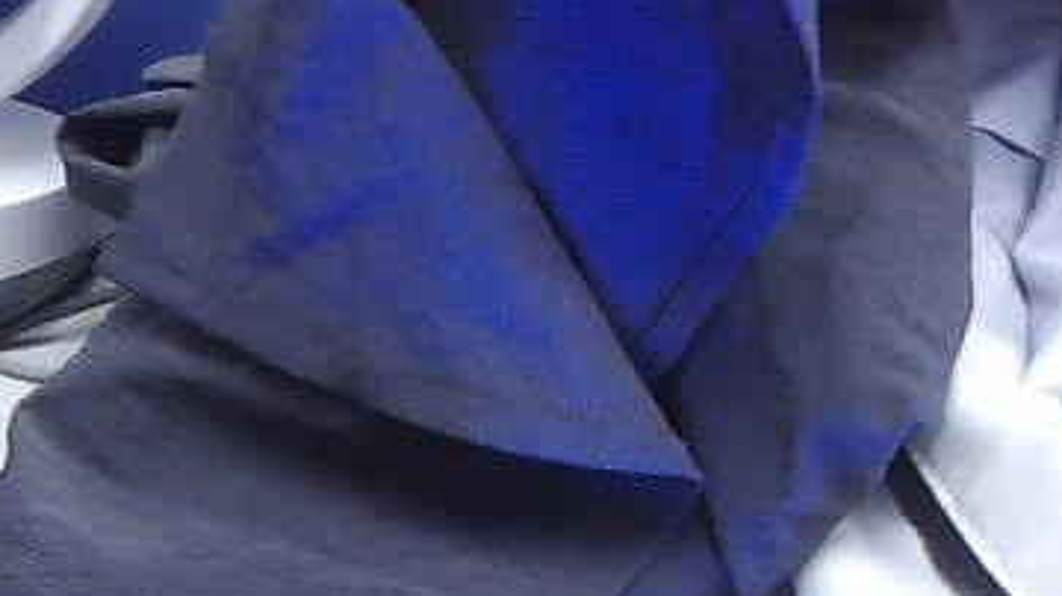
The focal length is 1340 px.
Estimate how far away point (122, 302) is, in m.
0.313
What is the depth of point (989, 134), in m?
0.402
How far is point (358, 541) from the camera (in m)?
0.292
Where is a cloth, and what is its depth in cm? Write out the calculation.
Location: (538, 255)
Opposite edges: (202, 83), (912, 429)
Size in pixels = √((912 - 202)² + (429 - 83)²) = 790 px
Physical size ≈ 16.8 cm
Depth = focal length × physical size / size in pixels = 1340 × 16.8 / 790 = 28.5 cm
